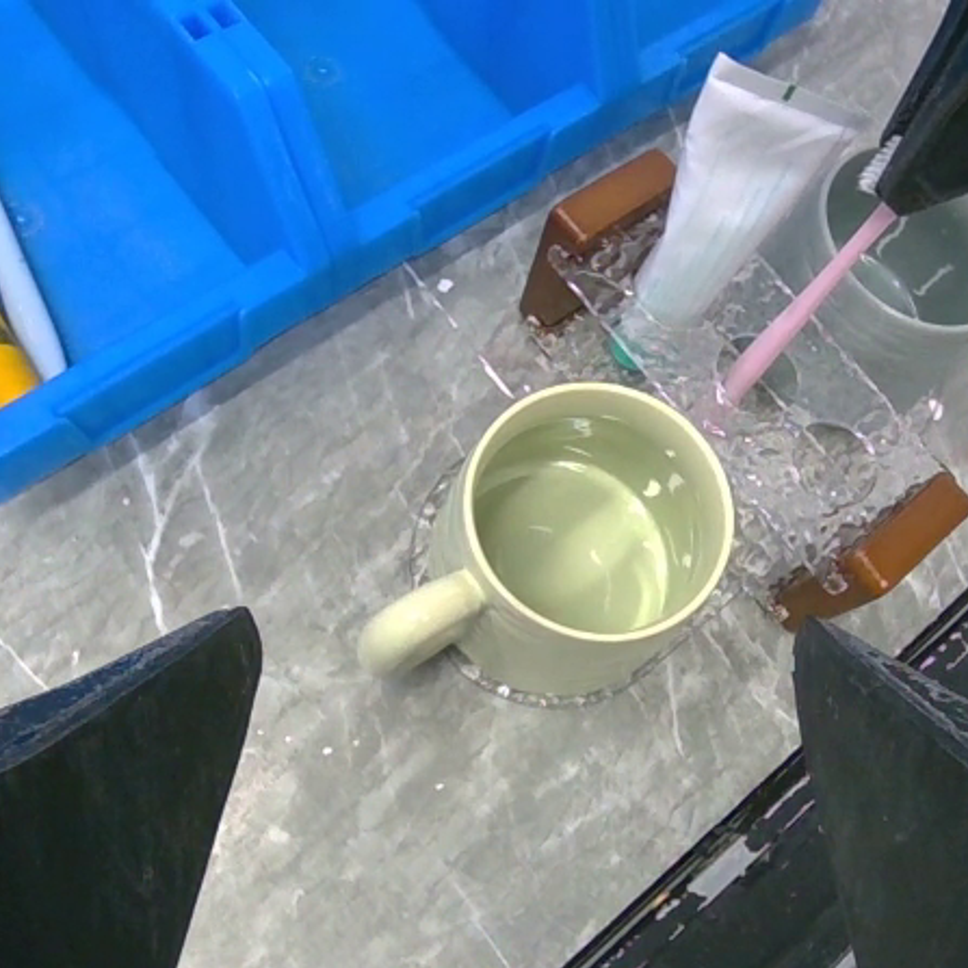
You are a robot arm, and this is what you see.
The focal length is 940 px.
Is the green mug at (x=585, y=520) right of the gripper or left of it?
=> right
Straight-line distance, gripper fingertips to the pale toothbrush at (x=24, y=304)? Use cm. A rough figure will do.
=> 32
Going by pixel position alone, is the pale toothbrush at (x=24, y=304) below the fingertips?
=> No.
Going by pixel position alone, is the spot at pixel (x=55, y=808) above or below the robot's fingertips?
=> Below.
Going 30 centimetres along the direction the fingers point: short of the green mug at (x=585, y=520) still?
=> No.
